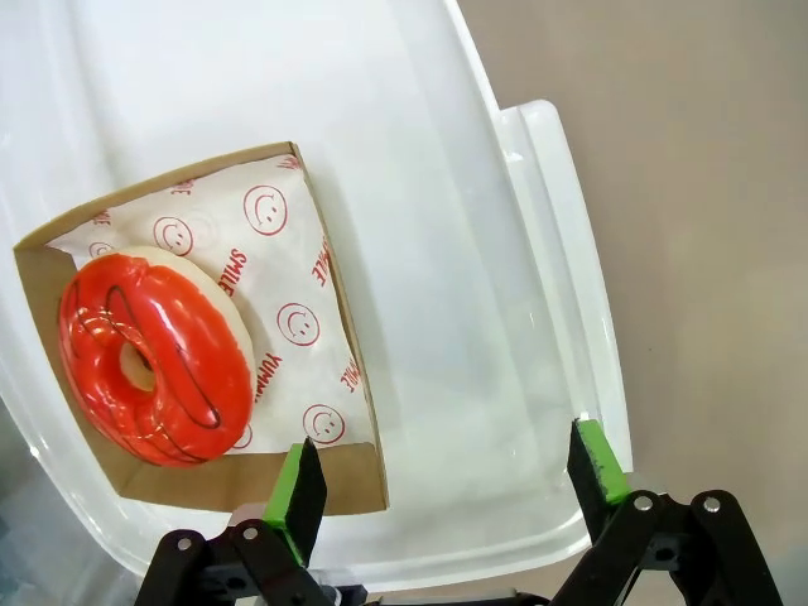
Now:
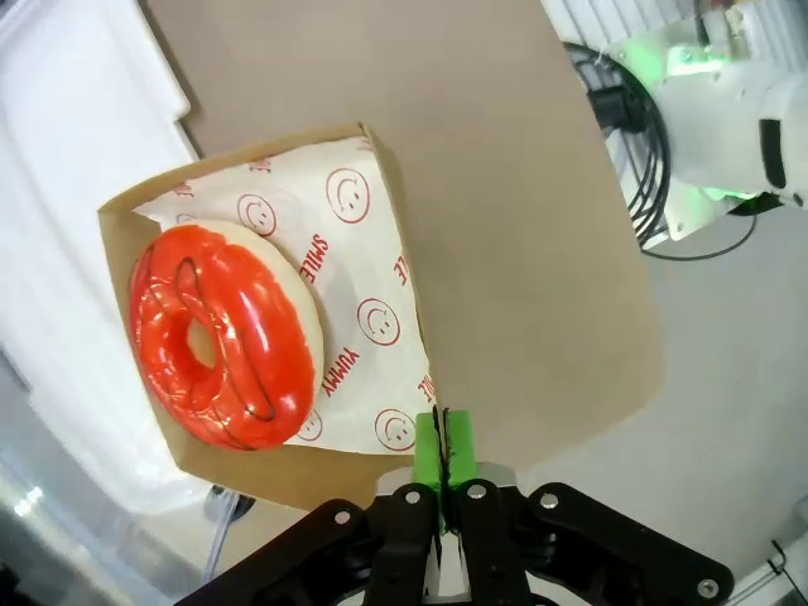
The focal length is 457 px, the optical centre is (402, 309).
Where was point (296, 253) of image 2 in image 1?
moved
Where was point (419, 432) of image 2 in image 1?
moved
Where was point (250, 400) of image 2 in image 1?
moved
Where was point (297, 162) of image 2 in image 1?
moved
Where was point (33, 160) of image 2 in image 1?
out of view
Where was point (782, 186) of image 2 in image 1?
out of view
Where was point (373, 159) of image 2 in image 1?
moved
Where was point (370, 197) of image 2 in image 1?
moved
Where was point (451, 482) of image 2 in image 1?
on the gripper
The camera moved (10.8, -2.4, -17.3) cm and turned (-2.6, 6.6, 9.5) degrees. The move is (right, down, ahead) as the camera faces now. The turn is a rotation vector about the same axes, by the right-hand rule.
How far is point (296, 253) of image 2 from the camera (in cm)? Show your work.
Match in image 1: it moved, so can't triangulate
Estimated depth: about 15.1 cm
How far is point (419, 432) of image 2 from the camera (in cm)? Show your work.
Match in image 1: it moved, so can't triangulate
Estimated depth: about 13.4 cm
